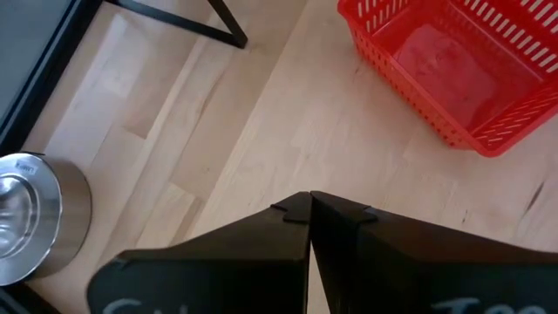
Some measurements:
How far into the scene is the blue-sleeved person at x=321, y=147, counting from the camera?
no blue-sleeved person visible
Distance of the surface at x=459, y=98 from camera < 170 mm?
nope
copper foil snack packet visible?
nope
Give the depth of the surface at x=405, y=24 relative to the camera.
293 mm
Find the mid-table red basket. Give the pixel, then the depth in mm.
x=445, y=71, 272 mm
